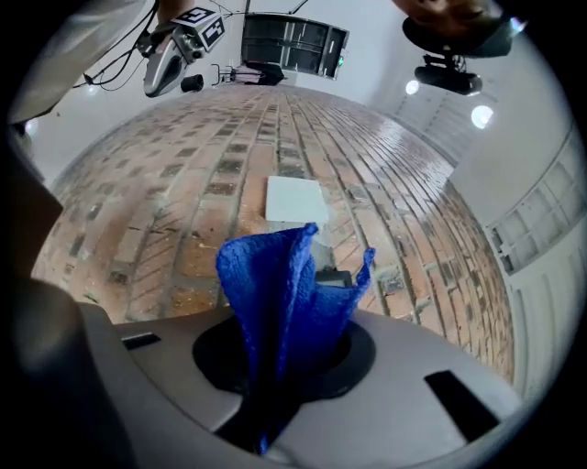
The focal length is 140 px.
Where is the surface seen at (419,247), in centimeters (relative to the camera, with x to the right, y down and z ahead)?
(24.2, 3.2, 21.0)

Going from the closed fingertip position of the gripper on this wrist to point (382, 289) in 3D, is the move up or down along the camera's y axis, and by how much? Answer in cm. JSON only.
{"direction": "down", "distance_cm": 2.6}

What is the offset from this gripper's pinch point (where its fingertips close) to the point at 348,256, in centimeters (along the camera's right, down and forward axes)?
(8.2, -1.8, 6.9)

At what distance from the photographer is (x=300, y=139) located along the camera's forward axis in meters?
0.356

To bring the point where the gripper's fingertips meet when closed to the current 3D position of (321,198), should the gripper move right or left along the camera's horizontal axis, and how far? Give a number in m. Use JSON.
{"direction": "right", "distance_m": 0.052}

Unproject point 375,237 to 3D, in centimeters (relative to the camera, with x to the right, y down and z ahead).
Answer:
(13.2, 1.1, 20.3)

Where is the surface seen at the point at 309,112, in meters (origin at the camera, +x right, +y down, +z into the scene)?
(0.089, -0.647, 0.614)

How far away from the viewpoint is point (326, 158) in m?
0.315

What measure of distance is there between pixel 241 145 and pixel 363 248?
34.1cm

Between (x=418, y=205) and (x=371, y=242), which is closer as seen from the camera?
(x=371, y=242)

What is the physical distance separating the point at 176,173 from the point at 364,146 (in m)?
0.588

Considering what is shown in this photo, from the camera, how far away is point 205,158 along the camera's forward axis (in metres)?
0.246

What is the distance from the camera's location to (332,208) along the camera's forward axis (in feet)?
0.720

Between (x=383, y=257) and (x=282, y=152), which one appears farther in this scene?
(x=282, y=152)

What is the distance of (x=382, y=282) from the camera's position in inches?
6.39

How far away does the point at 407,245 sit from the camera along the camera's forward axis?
0.207m

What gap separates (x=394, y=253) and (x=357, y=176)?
0.638 ft

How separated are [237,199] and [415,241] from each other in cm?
32.7

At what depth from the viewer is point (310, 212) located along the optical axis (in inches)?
7.69

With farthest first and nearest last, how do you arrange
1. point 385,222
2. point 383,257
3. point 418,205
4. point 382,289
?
1. point 418,205
2. point 385,222
3. point 383,257
4. point 382,289

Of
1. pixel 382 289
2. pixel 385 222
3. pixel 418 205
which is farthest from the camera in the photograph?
pixel 418 205

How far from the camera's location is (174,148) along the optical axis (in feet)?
0.845

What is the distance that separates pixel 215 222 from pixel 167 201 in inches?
4.08

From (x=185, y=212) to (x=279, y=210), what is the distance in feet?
0.448

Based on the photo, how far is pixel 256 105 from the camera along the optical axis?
56.5 centimetres

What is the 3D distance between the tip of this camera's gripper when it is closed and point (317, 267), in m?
0.066

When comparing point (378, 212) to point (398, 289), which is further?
point (378, 212)
